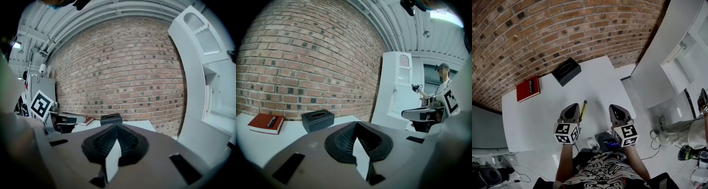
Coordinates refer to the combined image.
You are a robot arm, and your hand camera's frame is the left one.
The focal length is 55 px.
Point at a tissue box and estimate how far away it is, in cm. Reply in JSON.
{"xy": [110, 119], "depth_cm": 47.4}
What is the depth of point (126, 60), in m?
0.556
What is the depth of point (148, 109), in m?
0.545
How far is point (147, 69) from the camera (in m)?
0.525
